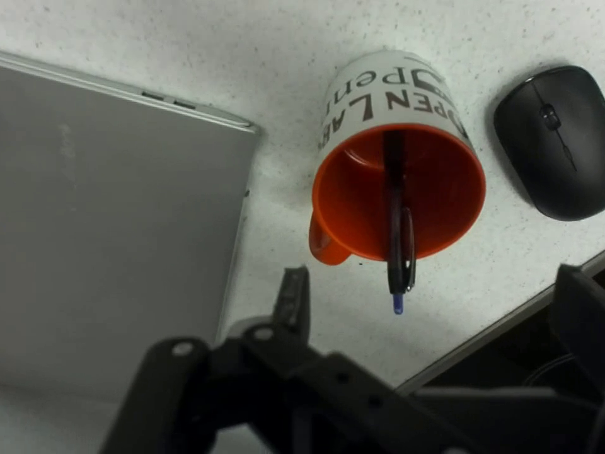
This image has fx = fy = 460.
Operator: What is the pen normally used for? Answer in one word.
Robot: Writing
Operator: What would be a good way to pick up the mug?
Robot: Grip its rim or handle gently.
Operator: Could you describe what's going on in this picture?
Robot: A white mug with an orange inside and dark lettering is on a pale speckled surface, with a pen in it. A closed grey laptop is on the left and a black computer mouse is on the right. Dark gripper parts show along the bottom edge.
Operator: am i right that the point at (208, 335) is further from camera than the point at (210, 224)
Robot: yes
